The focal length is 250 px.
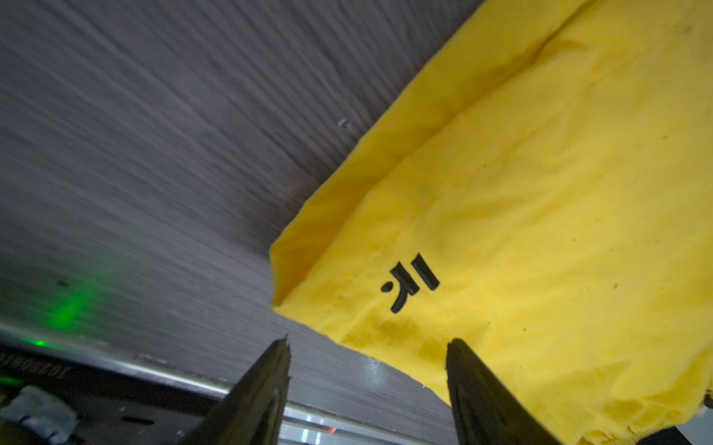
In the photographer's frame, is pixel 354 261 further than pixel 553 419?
No

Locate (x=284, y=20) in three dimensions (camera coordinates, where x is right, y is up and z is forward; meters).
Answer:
(-0.022, 0.050, 0.069)

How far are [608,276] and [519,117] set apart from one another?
4.76 inches

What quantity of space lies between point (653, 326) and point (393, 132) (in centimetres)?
24.9

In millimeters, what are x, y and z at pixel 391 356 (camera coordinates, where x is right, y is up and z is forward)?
(14, -72, 135)

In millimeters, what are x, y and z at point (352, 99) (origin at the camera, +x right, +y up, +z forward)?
(-4, 35, 82)

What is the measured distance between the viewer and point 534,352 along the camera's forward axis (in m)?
0.17

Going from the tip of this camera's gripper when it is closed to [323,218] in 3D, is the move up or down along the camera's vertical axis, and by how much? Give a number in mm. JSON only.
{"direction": "up", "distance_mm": 49}

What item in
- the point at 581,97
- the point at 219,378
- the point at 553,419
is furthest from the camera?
the point at 553,419

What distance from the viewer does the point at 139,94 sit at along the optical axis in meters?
0.07

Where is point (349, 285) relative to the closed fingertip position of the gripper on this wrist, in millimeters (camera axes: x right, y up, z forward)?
(-6, 22, 12)

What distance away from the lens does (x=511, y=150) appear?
0.10 meters

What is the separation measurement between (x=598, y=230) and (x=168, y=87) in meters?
0.19

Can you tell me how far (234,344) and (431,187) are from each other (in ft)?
0.42

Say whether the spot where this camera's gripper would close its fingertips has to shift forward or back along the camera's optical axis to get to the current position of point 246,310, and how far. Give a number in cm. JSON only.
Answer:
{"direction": "forward", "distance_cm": 2.9}

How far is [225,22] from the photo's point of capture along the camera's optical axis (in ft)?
0.22

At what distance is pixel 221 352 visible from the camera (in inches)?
5.30

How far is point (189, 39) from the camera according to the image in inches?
2.64

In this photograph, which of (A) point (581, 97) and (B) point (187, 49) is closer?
(B) point (187, 49)

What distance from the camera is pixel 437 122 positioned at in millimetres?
89

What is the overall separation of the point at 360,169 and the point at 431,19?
1.89 inches

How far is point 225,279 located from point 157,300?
3.1 cm

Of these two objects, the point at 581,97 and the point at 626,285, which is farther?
the point at 626,285

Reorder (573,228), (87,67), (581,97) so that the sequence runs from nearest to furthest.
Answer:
1. (87,67)
2. (581,97)
3. (573,228)

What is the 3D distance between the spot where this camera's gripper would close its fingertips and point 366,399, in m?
0.13

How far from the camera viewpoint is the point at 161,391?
0.14m

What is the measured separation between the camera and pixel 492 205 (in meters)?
0.10
